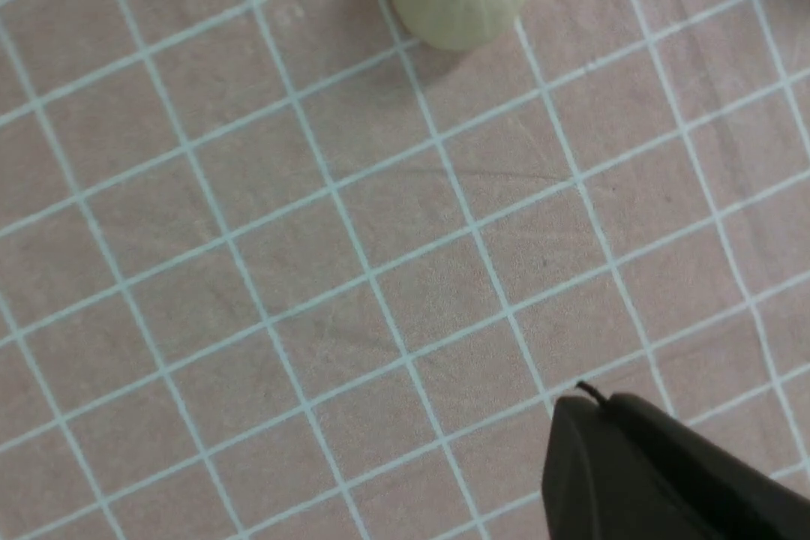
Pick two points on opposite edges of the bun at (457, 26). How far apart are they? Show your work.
Real size ≈ 4.5 cm
Edges: (403, 26), (511, 26)
Apparent size = 511 − 403 = 108 px
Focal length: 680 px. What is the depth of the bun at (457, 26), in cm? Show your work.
Distance from the camera = focal length × real size / apparent size = 680 × 4.5 / 108 = 28.3 cm
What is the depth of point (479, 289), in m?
0.296
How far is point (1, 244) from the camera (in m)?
0.280
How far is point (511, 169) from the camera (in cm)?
29.4
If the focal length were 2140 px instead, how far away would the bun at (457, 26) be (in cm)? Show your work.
Distance from the camera = focal length × real size / apparent size = 2140 × 4.5 / 108 = 89.2 cm
